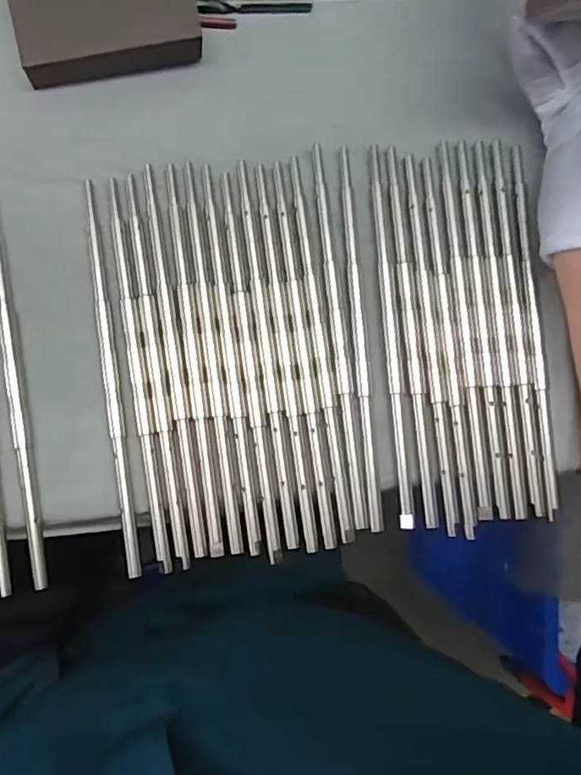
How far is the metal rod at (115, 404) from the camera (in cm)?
30.7
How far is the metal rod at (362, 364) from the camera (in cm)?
31.6
